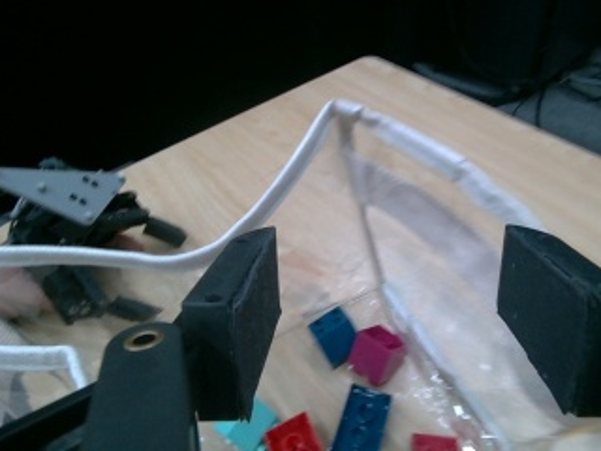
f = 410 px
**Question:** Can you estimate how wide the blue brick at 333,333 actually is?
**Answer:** The breadth of the blue brick at 333,333 is about 2.9 centimetres.

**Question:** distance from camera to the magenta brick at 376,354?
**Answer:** The picture puts the magenta brick at 376,354 at a depth of 30.0 centimetres.

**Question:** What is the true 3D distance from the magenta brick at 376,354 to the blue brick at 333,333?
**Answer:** Taking depth into account, the magenta brick at 376,354 and the blue brick at 333,333 are 3.8 centimetres apart.

